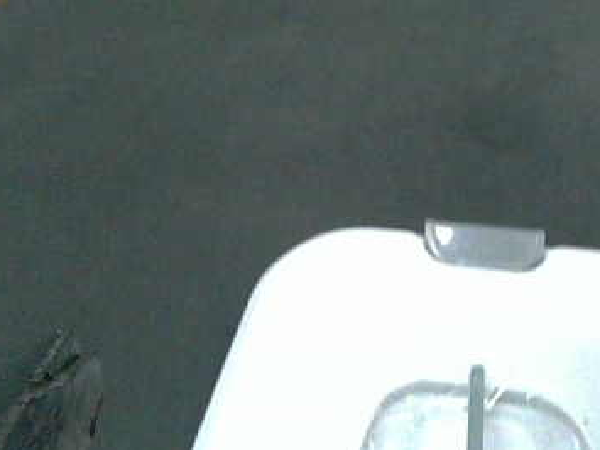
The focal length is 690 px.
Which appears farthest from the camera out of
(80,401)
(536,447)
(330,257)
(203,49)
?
(203,49)

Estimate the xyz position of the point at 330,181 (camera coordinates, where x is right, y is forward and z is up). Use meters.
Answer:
(0.020, 0.451, 0.029)

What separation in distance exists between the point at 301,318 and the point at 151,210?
0.484ft

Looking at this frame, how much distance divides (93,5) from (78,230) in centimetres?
37.7

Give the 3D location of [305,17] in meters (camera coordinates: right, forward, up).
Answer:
(0.005, 0.656, 0.201)

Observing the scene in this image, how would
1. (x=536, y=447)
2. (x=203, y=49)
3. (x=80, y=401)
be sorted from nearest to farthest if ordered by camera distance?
1. (x=80, y=401)
2. (x=536, y=447)
3. (x=203, y=49)

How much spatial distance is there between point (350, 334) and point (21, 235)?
0.734 ft

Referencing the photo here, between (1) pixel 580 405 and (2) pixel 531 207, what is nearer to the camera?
(1) pixel 580 405

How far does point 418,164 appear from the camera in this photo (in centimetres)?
45.8

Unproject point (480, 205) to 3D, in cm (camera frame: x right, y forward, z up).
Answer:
(11.3, 42.2, 1.2)

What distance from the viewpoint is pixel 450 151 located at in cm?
46.8

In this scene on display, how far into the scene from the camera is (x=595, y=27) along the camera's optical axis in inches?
23.72

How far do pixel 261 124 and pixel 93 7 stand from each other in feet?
1.02

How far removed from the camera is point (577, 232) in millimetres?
397

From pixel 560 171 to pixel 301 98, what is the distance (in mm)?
204

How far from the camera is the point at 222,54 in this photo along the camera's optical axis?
605 millimetres

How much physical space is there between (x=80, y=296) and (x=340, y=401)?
0.17 metres

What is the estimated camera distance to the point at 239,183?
1.495 ft

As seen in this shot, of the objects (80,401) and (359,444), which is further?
(359,444)

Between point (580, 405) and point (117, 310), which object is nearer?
point (580, 405)

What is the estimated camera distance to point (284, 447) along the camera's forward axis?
29.0cm

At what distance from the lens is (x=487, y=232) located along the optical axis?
374mm

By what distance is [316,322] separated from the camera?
33.9cm
